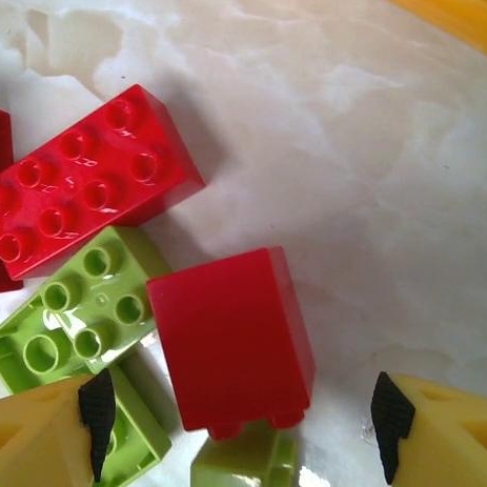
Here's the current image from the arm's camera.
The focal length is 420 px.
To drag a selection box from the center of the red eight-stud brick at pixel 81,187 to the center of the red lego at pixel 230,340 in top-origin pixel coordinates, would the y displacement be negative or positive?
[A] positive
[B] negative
A
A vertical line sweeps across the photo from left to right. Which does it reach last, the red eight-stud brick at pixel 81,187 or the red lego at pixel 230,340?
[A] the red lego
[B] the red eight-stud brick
A
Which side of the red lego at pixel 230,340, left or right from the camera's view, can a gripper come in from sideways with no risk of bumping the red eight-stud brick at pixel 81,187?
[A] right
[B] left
A
